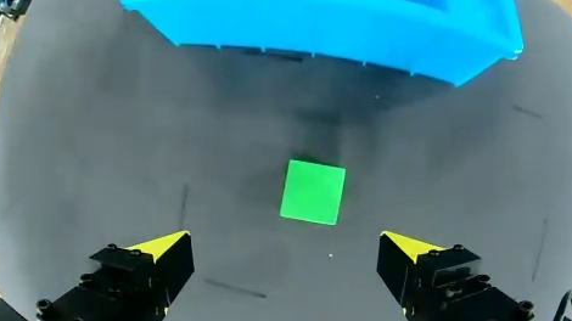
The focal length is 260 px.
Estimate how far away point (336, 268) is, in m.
0.150
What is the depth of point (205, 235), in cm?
15.9
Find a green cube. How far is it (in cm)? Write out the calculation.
Pixel: (314, 185)
Edges: (285, 188), (341, 197)
Apparent size = sqrt((341 - 285)^2 + (197 - 188)^2) = 57 px
True size ≈ 2.9 cm
Depth = focal length * true size / apparent size = 260 * 2.9 / 57 = 13.2 cm
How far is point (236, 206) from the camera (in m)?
0.160
